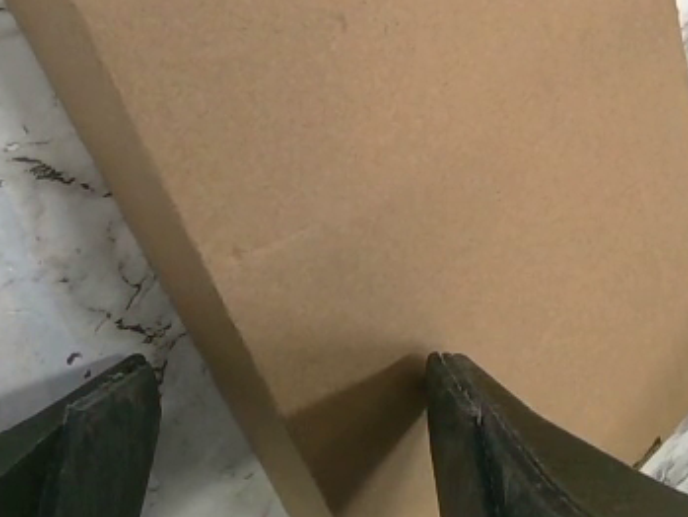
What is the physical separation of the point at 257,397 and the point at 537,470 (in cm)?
6.5

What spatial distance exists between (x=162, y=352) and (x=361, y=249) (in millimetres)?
46

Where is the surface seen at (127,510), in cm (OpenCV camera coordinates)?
(-3.6, 4.1, 12.5)

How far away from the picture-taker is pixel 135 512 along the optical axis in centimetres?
12.9

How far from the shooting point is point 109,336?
146 millimetres

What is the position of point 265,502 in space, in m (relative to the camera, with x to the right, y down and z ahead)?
(-0.018, 0.055, 0.172)

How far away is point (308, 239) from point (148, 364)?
38mm

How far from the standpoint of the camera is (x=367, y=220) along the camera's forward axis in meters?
0.14

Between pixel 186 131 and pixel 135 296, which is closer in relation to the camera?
pixel 186 131

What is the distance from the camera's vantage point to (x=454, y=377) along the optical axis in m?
0.13

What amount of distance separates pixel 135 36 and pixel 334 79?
0.03 meters

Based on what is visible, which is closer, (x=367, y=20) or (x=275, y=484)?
(x=367, y=20)

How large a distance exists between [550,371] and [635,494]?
95 mm

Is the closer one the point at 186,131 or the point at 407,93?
the point at 186,131

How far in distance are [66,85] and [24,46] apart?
12mm

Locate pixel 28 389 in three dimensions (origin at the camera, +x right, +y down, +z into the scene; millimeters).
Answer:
(-57, 24, 138)

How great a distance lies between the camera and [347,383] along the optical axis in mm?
140

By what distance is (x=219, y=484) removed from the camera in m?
0.16

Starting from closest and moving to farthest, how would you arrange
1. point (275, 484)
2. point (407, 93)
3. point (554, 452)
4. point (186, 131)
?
point (554, 452) → point (186, 131) → point (407, 93) → point (275, 484)

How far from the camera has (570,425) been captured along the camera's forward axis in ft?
0.59

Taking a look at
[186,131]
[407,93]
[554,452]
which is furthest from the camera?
[407,93]

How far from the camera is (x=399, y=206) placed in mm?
141

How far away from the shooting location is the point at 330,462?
0.14 m
